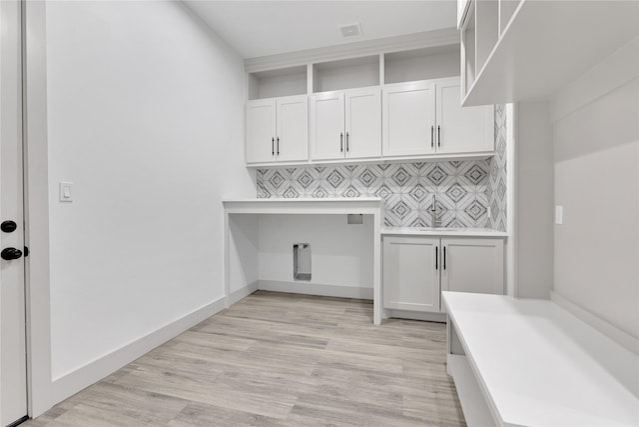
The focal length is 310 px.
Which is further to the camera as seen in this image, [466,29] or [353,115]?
[353,115]

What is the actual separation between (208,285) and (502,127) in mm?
2889

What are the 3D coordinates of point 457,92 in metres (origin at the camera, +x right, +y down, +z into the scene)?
(1.27, -1.11, 2.81)

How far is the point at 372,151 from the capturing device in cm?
307

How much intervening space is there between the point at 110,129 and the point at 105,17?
0.66 metres

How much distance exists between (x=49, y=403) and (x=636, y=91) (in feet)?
9.20

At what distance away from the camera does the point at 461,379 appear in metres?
1.51

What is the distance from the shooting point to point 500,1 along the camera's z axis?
3.40 ft

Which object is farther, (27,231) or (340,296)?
(340,296)

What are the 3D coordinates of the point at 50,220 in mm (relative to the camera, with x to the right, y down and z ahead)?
(-1356, 35, 1545)

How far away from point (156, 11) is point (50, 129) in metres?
1.26

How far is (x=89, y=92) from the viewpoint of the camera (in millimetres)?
1742

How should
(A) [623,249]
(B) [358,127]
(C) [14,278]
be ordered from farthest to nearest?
(B) [358,127]
(C) [14,278]
(A) [623,249]

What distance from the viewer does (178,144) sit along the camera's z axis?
8.00ft

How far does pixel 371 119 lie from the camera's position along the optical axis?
3.07m

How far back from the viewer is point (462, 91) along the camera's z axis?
1646mm

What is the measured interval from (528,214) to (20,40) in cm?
264

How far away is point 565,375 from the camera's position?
2.95ft

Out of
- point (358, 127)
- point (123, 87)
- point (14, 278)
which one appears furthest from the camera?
point (358, 127)

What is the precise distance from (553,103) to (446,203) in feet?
5.40

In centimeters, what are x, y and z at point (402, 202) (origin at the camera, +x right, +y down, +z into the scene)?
(89, -12, 326)

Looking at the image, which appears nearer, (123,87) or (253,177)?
(123,87)

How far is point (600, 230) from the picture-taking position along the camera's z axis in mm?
1200
